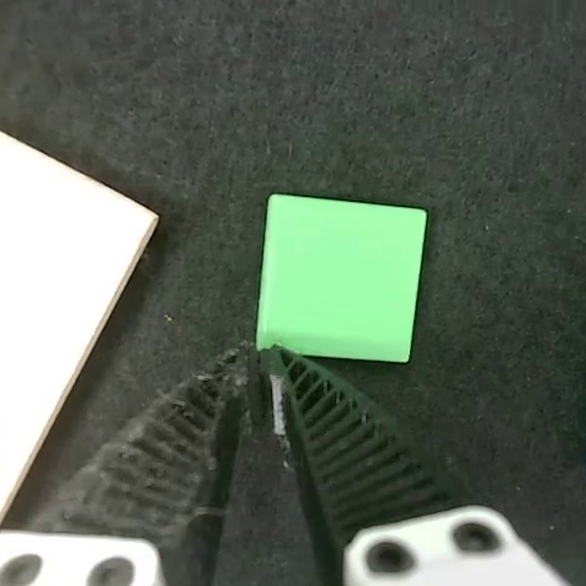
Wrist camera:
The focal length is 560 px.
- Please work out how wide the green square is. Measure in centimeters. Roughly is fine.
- 4 cm
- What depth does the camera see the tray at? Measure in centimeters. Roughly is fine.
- 13 cm
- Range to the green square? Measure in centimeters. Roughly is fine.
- 13 cm
